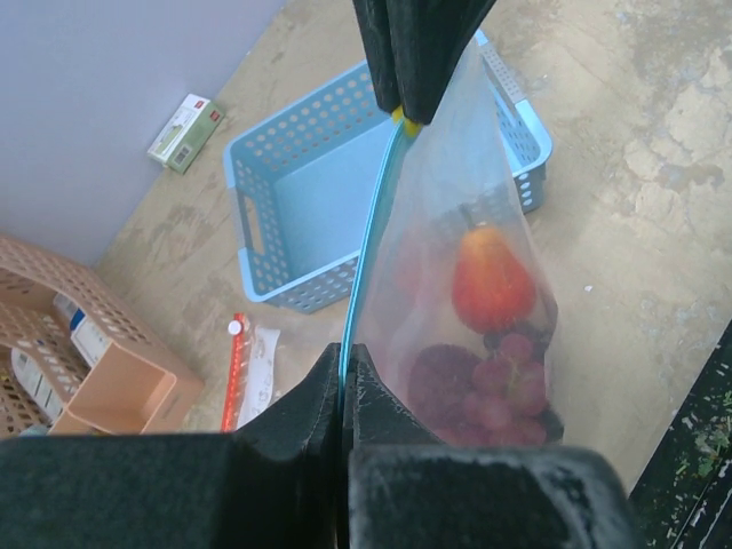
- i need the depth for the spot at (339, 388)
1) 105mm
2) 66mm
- 1
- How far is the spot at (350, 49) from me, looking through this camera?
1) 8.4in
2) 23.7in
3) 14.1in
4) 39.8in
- 2
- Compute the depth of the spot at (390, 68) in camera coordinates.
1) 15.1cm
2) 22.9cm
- 1
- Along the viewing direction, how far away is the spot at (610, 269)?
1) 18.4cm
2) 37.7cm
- 2
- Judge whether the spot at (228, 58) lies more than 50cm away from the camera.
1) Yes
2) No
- 1
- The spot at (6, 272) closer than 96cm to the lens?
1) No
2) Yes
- 2
